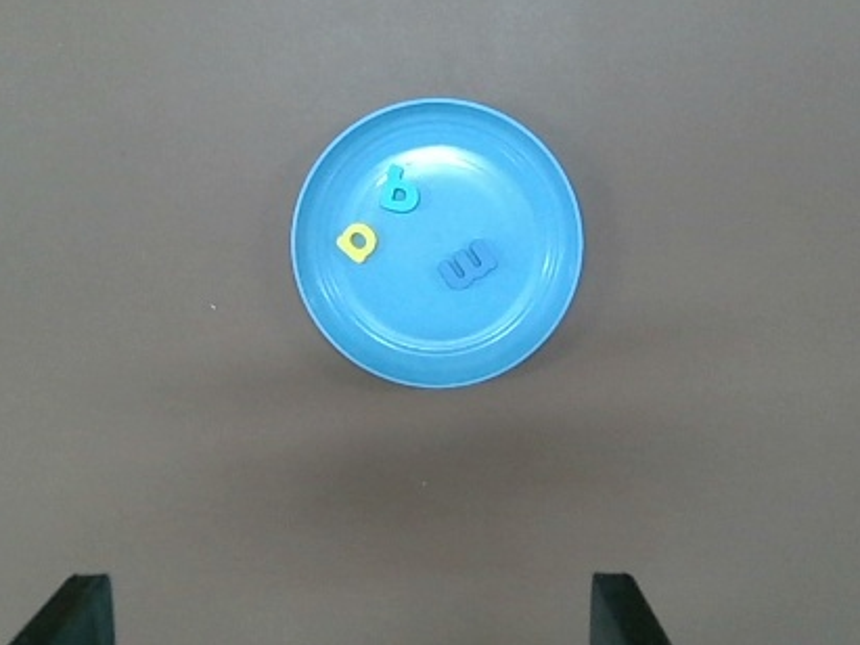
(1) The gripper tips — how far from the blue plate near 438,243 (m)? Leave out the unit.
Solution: 0.413
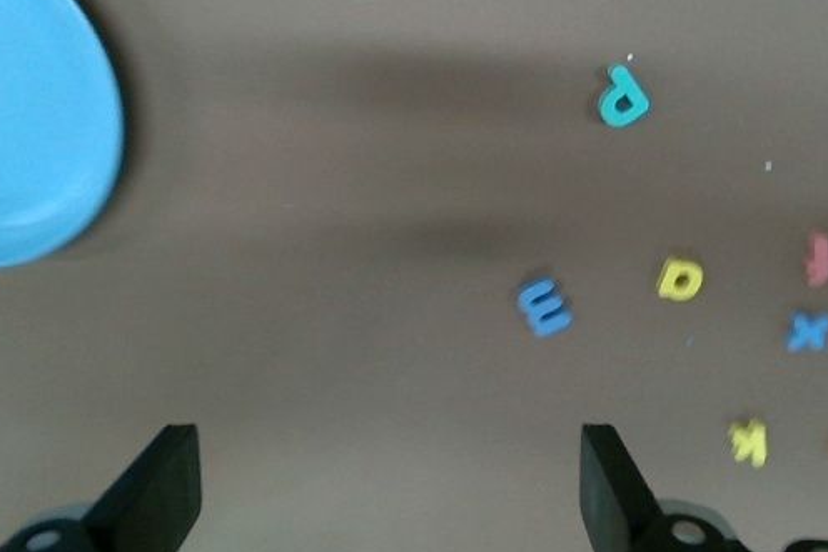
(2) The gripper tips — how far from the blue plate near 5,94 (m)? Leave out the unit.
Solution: 0.311
